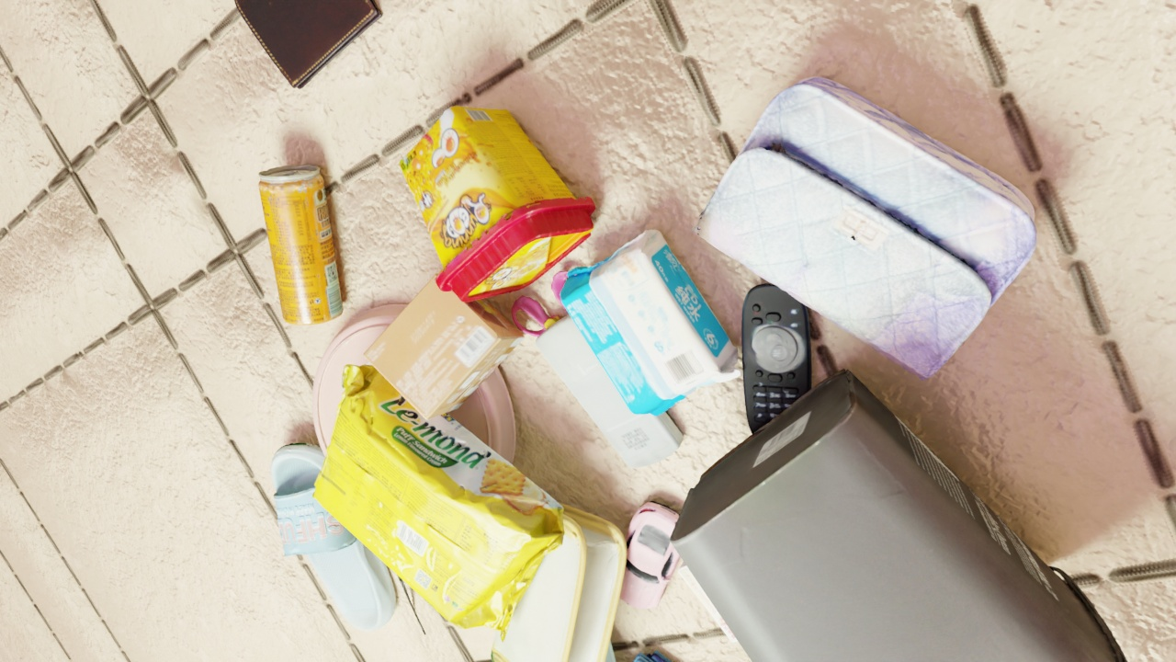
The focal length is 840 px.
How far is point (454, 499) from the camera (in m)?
0.720
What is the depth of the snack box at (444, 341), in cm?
72.1
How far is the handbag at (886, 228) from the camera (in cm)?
56.0
